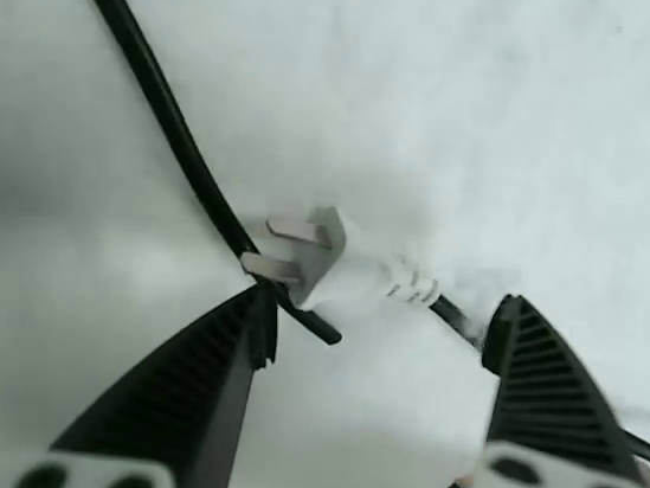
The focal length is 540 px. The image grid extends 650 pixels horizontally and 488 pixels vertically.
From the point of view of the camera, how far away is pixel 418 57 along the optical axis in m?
0.111

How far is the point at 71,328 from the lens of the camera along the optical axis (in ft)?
0.478

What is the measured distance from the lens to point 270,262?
0.441 ft

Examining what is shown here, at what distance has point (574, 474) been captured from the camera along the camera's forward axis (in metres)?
0.076

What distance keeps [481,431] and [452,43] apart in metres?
0.127

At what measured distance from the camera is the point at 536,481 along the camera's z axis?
0.247 ft

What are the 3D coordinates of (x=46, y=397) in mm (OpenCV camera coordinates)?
(-84, 46, 160)

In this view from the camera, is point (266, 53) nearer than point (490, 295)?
Yes

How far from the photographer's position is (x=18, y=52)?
105 millimetres

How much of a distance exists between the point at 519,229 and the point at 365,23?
65 mm

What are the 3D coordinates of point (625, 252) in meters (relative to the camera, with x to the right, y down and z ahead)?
(0.077, 0.002, 0.143)

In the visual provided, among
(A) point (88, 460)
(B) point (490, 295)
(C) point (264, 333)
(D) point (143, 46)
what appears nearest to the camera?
(A) point (88, 460)

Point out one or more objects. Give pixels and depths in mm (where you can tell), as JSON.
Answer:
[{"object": "loose two-prong plug", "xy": [309, 251], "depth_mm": 133}, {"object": "black cable", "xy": [162, 104]}]

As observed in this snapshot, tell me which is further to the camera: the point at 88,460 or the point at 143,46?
the point at 143,46

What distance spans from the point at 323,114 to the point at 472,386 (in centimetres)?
10.0

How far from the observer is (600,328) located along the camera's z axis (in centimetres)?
15.8

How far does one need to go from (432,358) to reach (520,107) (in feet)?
0.252

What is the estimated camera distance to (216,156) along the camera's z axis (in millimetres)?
120
